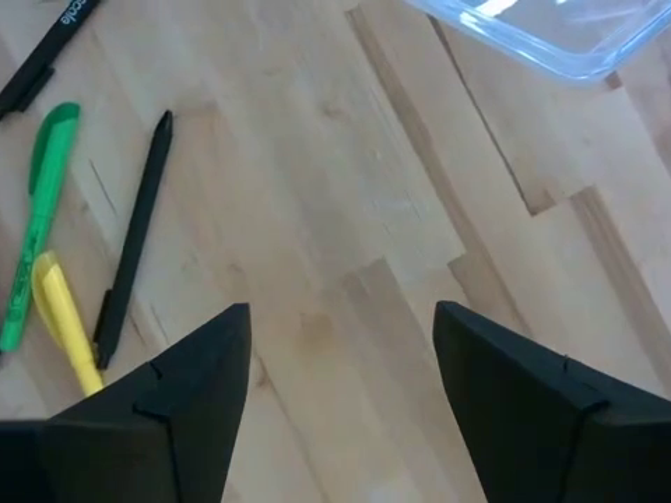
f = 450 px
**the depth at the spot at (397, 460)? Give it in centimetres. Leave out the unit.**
26

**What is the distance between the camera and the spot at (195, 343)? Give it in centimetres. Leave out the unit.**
8

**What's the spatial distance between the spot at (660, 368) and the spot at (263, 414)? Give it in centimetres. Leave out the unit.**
24

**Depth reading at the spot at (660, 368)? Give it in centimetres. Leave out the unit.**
28

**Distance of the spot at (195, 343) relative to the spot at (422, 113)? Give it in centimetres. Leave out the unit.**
23

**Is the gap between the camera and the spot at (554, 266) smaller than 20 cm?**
No

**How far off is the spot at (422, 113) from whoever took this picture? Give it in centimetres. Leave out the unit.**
27

